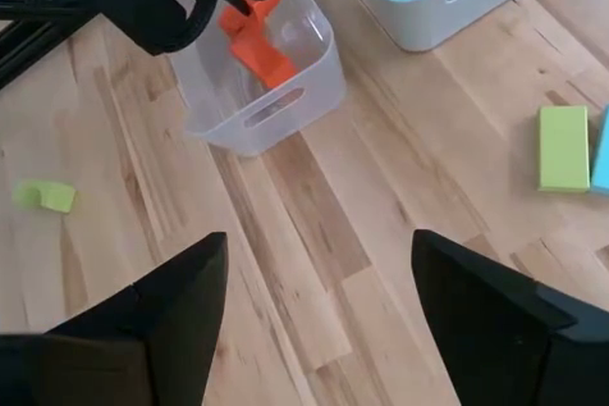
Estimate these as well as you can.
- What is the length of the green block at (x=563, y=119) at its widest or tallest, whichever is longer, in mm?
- It measures roughly 62 mm.
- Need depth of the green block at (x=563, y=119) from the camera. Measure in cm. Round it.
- 29 cm or so.
